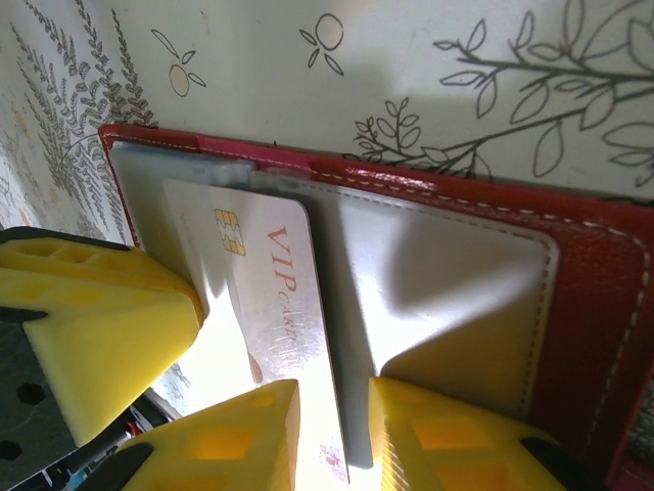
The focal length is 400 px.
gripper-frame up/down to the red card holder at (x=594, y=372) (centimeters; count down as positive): -2.9
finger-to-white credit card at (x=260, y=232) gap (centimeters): 4.2
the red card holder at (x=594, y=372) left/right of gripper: right
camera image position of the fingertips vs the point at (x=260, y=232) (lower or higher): lower
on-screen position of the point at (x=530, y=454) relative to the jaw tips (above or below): below
